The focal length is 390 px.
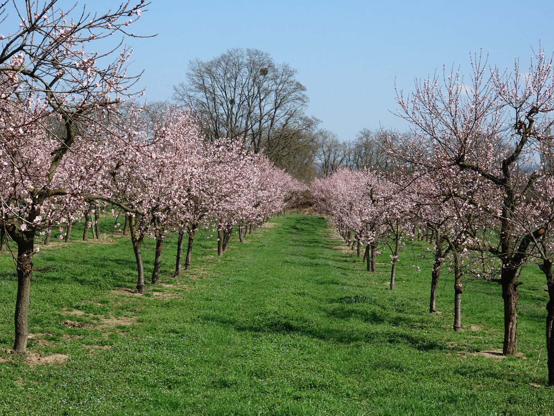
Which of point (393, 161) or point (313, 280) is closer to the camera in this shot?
point (393, 161)

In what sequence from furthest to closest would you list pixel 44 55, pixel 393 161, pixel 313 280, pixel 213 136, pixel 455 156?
pixel 213 136 > pixel 313 280 > pixel 393 161 > pixel 455 156 > pixel 44 55

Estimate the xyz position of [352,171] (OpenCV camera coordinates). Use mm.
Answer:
(14412, -7042, 74849)

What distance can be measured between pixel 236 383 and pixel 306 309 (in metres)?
7.33

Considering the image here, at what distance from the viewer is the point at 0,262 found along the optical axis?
55.0ft

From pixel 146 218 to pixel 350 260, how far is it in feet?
64.8

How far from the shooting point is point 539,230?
376 inches

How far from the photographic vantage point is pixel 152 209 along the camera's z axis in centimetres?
1542

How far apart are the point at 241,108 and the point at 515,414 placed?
51.3 metres

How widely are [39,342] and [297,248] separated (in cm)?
2672

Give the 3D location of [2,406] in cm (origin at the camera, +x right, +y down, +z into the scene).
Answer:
(-446, 323, 627)

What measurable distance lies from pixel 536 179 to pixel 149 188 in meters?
13.2

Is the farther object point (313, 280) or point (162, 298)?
point (313, 280)

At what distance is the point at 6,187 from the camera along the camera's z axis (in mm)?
14142

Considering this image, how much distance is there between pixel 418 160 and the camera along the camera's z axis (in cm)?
1346

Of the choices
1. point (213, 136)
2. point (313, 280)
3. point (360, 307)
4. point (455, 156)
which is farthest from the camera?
point (213, 136)

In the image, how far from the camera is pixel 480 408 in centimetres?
719

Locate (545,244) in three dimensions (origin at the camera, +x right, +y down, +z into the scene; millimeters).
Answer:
(5547, 744, 8131)

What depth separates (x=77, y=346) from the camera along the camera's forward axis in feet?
31.5

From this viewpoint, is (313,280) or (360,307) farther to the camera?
(313,280)

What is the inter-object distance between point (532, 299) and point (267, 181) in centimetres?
3012

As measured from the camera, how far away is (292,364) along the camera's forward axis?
9.46 m

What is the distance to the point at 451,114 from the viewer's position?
12231 millimetres
